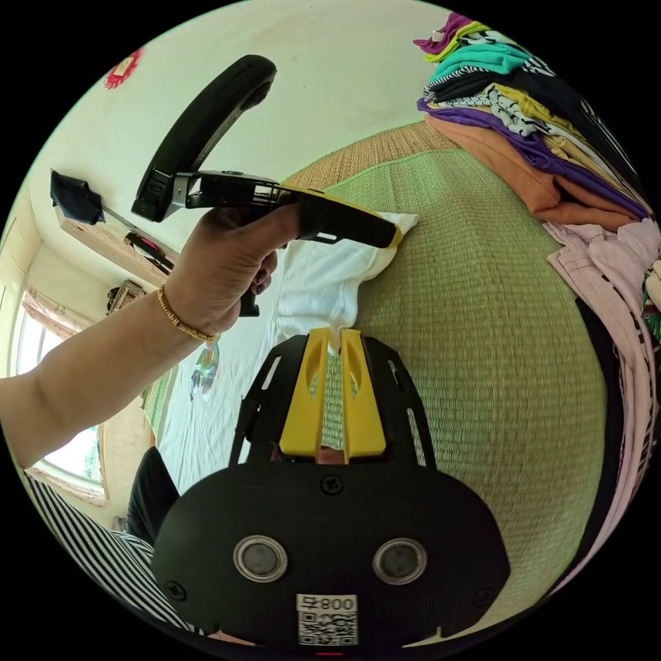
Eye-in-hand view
point column 396, row 418 distance to camera ... 6.7 centimetres
point column 176, row 422 z distance from camera ... 39.4 centimetres
point column 483, row 381 camera range ... 11.7 centimetres
depth at point column 352, row 190 ... 30.4 centimetres
camera-to-point column 461, row 258 distance ... 15.5 centimetres
closest between point column 488, row 233 and point column 403, row 169 ... Point column 488, row 233
straight-line distance point column 396, row 418 to point column 352, row 190 ... 38.6 centimetres
